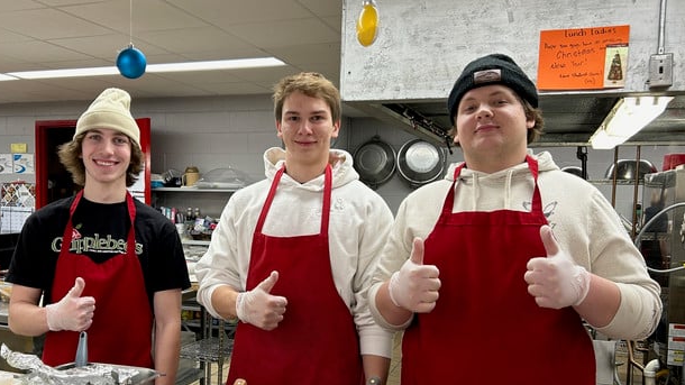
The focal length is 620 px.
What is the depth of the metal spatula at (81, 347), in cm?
152.3
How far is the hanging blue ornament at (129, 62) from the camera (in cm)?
257.6
